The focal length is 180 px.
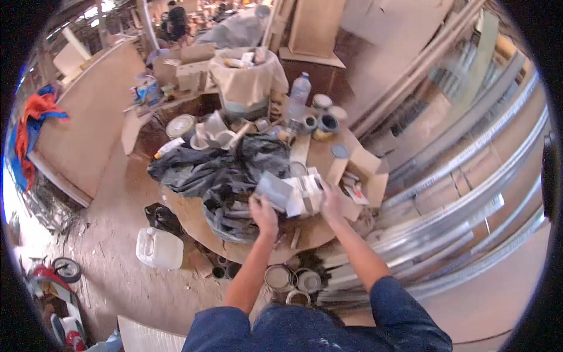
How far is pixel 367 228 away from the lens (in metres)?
0.977

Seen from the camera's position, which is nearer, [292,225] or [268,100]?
[292,225]

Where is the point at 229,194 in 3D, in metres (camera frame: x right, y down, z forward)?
(-0.188, 0.064, 0.632)

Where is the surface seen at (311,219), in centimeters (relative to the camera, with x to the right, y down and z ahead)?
(12.9, 18.1, 75.0)

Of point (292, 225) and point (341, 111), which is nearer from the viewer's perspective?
point (292, 225)

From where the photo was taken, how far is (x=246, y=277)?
1.249ft

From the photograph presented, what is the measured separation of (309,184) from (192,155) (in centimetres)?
49.6

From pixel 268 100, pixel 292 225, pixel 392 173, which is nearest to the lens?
pixel 292 225

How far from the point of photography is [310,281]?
3.593 feet

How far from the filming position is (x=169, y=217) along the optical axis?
119.7 centimetres

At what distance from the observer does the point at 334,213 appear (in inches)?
20.42

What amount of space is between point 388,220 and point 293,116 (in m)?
0.805

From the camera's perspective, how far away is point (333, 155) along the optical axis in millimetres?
939

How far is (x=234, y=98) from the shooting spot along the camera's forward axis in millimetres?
733

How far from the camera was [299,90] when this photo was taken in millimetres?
829

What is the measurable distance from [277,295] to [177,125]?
4.095 feet

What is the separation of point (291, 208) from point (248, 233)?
0.179 meters

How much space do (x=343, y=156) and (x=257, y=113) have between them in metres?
0.518

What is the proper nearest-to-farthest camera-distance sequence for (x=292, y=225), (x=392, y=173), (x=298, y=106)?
(x=292, y=225)
(x=298, y=106)
(x=392, y=173)

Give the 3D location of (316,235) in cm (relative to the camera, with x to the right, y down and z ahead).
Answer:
(15.7, 26.1, 76.8)

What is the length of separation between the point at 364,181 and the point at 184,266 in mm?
1476

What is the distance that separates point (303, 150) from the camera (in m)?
0.936

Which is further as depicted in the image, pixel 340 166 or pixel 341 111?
pixel 341 111
